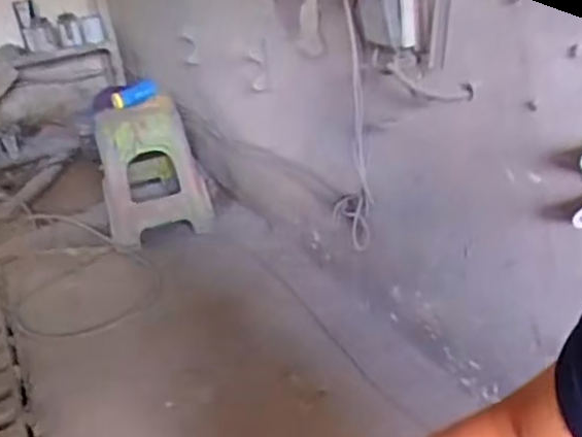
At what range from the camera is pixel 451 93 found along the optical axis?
51.03 inches

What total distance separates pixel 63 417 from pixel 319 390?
69.4 cm

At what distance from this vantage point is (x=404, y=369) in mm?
1806

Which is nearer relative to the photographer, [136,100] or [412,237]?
[412,237]

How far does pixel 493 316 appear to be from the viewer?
1513mm

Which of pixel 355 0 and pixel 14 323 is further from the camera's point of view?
pixel 14 323

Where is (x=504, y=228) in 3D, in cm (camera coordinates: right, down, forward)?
(43.7, 2.0, 140.6)

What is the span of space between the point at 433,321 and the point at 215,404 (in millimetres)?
587

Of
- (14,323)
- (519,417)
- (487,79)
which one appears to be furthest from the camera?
(14,323)

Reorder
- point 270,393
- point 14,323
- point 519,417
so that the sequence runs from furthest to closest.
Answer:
point 14,323 → point 270,393 → point 519,417

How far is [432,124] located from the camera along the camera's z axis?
1.337 meters

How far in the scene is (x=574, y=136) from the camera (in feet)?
3.619

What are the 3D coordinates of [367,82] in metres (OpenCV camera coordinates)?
(0.174, -0.310, 1.552)

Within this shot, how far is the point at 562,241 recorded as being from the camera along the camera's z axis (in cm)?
115.9

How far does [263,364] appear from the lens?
1861 mm

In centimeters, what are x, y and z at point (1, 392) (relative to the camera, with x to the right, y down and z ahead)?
(-90.2, 54.2, 206.2)

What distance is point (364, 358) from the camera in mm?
1930

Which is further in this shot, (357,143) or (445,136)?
(357,143)

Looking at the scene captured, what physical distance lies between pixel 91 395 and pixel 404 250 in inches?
37.11

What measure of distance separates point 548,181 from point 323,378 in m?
0.880

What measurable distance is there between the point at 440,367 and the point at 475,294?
0.279m

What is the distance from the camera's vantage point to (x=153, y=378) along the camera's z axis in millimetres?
1769

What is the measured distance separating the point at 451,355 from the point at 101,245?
5.506 feet
